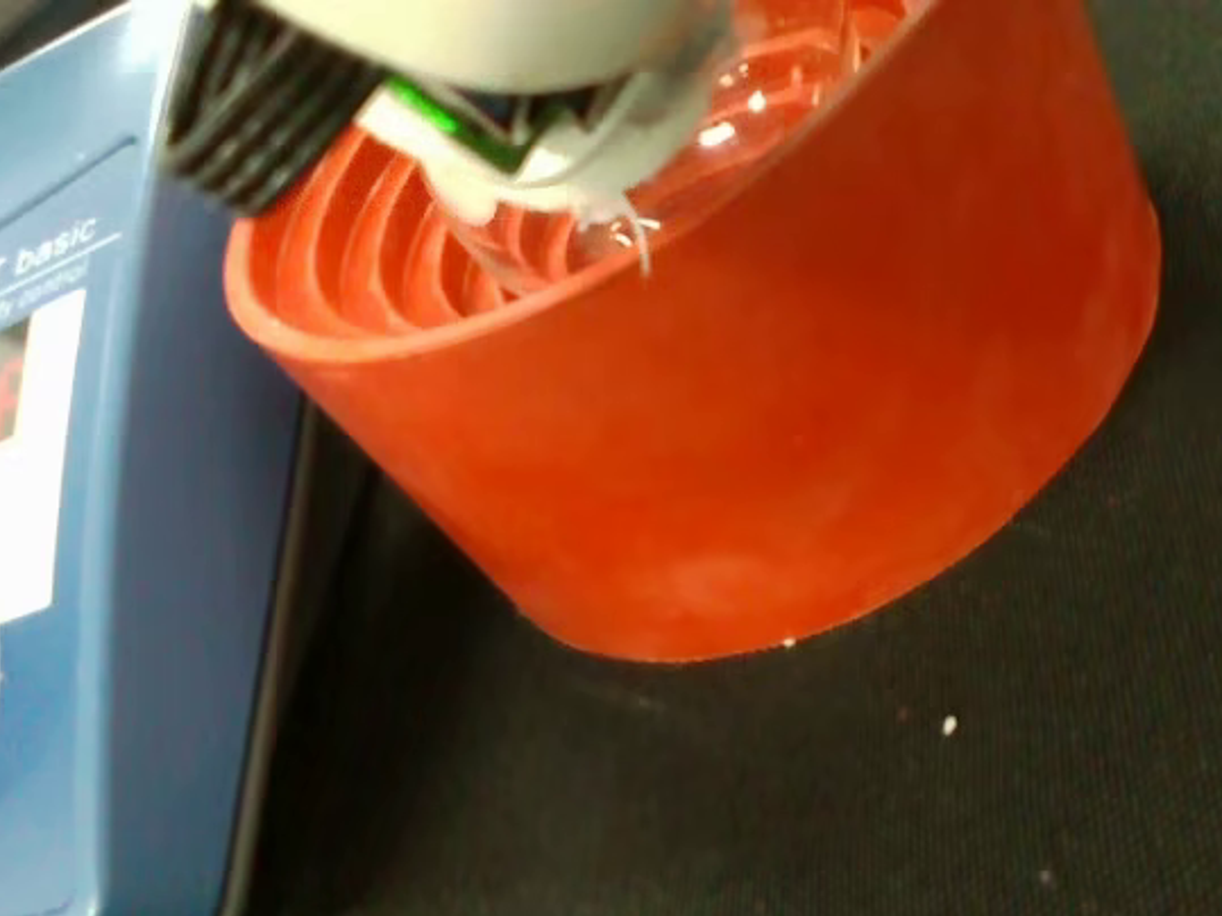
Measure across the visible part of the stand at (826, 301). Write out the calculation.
Physical span ≈ 8.8 cm
Edge pixels: (367, 453), (1148, 195)
Span in pixels = √((1148 - 367)² + (453 - 195)²) = 823 px
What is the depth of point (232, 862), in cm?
14.3
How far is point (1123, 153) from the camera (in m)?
0.147
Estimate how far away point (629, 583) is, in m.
0.142
